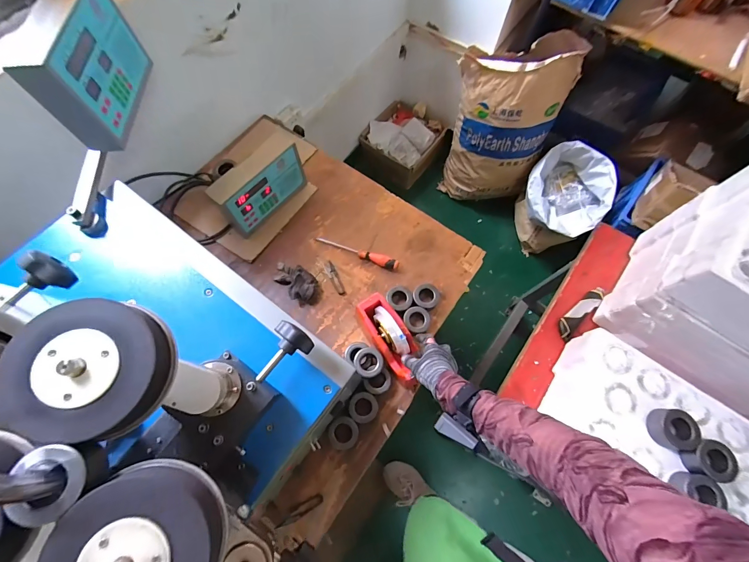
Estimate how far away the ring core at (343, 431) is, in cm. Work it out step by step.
Edges: (343, 415), (343, 450)
True size across the line of sight: about 7.2 cm
Size in the image = 450 - 415 = 35 px
Focal length: about 330 px
Depth = focal length * true size / size in the image = 330 * 7.2 / 35 = 67.9 cm
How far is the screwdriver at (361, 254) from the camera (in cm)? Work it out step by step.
Edges: (317, 237), (396, 269)
True size across the line of sight: about 21.6 cm
Size in the image = sqrt((396 - 317)^2 + (269 - 237)^2) = 85 px
Depth = focal length * true size / size in the image = 330 * 21.6 / 85 = 83.9 cm
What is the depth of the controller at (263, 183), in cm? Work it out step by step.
Edges: (222, 211), (298, 152)
True size across the line of sight: about 23.5 cm
Size in the image = sqrt((298 - 222)^2 + (211 - 152)^2) = 96 px
Depth = focal length * true size / size in the image = 330 * 23.5 / 96 = 80.8 cm
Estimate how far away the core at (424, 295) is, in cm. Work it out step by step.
Edges: (413, 296), (440, 296)
True size across the line of sight: about 6.5 cm
Size in the image = 440 - 413 = 27 px
Depth = focal length * true size / size in the image = 330 * 6.5 / 27 = 79.4 cm
